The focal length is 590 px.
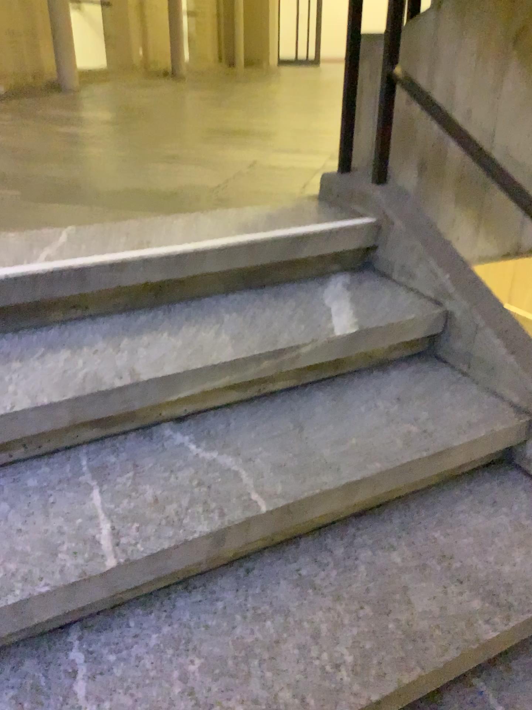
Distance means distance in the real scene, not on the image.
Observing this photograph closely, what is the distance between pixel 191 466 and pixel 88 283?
1.76 feet

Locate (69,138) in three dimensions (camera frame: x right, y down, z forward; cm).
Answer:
(-105, -112, 318)

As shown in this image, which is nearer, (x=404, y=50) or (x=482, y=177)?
(x=482, y=177)

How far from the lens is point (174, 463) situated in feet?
4.08

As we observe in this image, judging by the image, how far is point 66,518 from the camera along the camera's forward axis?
3.60ft

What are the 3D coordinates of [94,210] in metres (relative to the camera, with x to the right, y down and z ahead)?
(-0.54, -0.43, 1.87)

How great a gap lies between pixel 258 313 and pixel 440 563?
0.73m

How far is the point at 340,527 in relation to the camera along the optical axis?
1.29m

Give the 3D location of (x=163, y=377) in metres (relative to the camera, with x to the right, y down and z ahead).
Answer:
(-0.22, 0.06, 1.29)

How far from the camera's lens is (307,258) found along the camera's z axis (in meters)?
1.77

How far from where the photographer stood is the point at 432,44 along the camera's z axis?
175cm

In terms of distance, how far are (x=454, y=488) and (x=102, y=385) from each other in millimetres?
843

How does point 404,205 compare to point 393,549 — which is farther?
point 404,205

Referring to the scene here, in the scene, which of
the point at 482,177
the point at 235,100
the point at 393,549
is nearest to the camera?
the point at 393,549

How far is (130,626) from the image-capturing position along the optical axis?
42.3 inches

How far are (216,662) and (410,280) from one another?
1.13 meters

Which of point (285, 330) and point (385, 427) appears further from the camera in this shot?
point (285, 330)

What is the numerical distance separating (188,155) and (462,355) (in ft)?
5.71

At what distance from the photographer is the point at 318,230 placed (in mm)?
1703

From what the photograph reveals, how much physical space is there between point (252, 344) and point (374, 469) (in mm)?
400

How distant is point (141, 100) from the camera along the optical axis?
15.5 ft

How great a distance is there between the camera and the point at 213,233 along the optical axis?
1.66 meters

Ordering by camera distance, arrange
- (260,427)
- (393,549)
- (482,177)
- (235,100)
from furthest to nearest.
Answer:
1. (235,100)
2. (482,177)
3. (260,427)
4. (393,549)
